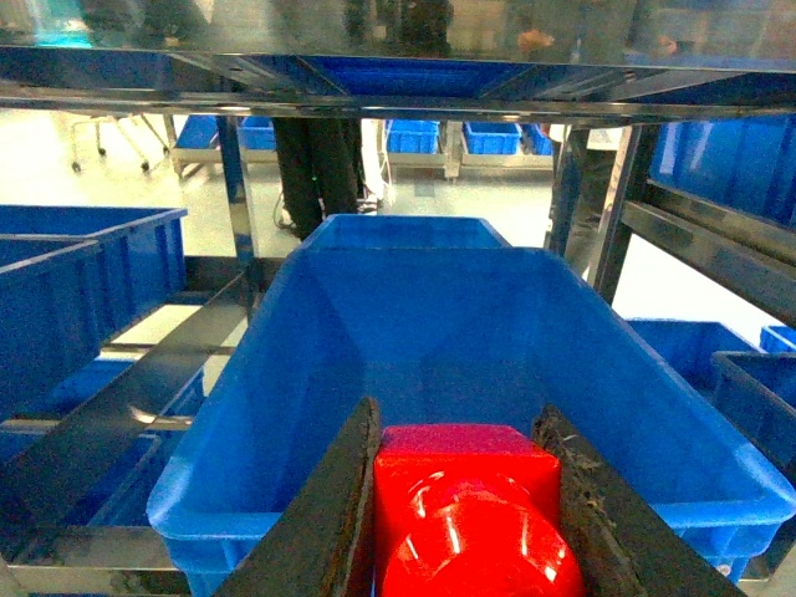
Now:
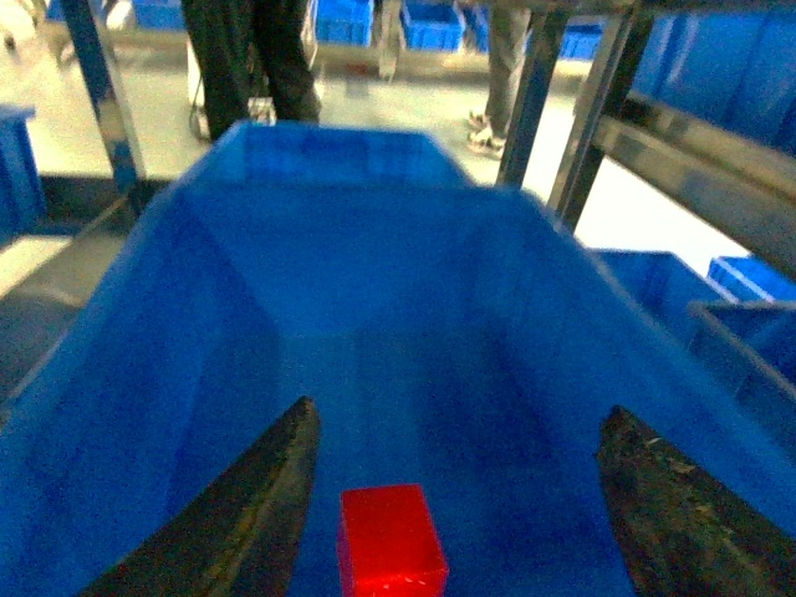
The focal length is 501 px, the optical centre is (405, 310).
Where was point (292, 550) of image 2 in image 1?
on the gripper
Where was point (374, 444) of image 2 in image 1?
hidden
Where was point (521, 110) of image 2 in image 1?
[558, 196]
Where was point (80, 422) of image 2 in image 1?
[261, 366]
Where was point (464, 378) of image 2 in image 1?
[505, 394]
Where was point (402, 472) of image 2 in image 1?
hidden
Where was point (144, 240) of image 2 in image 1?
[285, 279]
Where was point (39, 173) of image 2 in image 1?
[184, 255]
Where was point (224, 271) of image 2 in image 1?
[327, 310]
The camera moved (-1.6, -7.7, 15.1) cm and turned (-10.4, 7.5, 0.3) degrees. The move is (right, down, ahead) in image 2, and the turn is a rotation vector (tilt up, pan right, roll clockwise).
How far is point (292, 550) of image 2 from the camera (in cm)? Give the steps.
Same point in image 1: it moves with the camera, so can't triangulate
Estimated depth ≈ 8.5 cm
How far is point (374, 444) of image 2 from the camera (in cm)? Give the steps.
Same point in image 1: hidden, so can't triangulate
Estimated depth ≈ 41.7 cm
